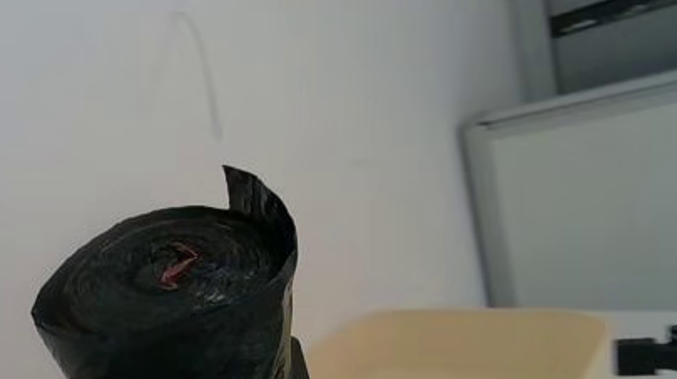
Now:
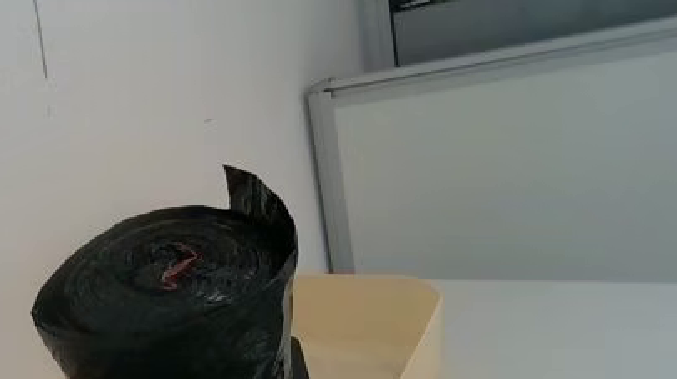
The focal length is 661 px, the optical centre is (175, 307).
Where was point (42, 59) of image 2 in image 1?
[211, 125]
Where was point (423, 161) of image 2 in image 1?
[590, 189]
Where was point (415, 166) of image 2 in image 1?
[581, 195]
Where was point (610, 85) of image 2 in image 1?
out of view
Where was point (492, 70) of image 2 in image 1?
[665, 95]
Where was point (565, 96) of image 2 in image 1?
out of view
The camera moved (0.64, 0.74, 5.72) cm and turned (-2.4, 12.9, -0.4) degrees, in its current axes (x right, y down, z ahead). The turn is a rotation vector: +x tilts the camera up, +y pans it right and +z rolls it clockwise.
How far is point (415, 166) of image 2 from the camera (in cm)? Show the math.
Match in image 1: (581, 195)
Lens distortion: small
With the camera's turn undone = (581, 195) rotated by (2.4, -12.9, 0.4) degrees = (401, 181)
Shift in y = 181 - 166 = 15 px
Pixels from centre = 181 - 307 = -126 px
Depth = (focal length · move down - pixels from centre · move ahead) / shift = (661 · 0.74 - (-126) · 5.72) / 15 = (489.14 - (-720.72)) / 15 = 1209.86 / 15 = 80.7 cm
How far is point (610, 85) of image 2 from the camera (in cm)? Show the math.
Match in image 1: out of view, so can't triangulate
Depth by eye ≈ 68.4 cm
